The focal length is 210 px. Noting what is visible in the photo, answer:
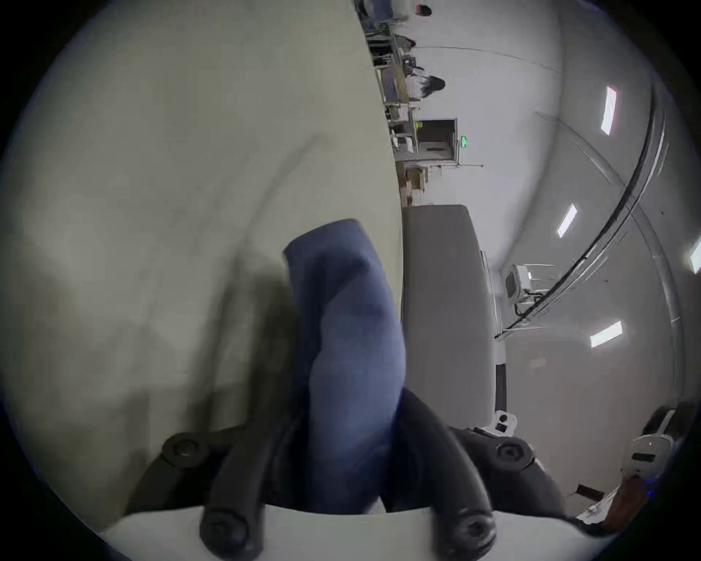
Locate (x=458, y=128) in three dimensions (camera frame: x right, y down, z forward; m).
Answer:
(2.957, -4.224, 4.173)

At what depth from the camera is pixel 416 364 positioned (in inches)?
35.76

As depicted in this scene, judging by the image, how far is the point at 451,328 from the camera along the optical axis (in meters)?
0.936

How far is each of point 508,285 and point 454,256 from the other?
538.7 centimetres

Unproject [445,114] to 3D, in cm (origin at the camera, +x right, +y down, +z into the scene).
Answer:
(249.0, -441.8, 392.2)

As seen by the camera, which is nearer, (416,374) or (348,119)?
(348,119)

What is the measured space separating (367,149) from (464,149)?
6.418 meters

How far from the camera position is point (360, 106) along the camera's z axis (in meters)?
0.430

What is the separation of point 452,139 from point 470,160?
34.38 inches

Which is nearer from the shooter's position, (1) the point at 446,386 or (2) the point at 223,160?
(2) the point at 223,160

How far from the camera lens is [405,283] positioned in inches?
44.70

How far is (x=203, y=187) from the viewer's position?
0.091 m

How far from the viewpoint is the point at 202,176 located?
0.292 feet

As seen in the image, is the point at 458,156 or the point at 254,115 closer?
the point at 254,115

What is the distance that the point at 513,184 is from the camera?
5.108 meters

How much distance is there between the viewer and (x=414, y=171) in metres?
5.381

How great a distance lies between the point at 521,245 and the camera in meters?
6.971

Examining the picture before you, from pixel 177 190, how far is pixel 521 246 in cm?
1041.2

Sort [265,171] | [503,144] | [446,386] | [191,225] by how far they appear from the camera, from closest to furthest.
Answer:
1. [191,225]
2. [265,171]
3. [446,386]
4. [503,144]

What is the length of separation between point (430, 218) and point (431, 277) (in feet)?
1.549

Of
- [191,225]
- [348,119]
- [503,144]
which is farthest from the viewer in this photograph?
[503,144]

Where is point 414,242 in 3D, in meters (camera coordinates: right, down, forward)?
(0.404, -0.248, 1.254)

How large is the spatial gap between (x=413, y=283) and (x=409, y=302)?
4.58 inches
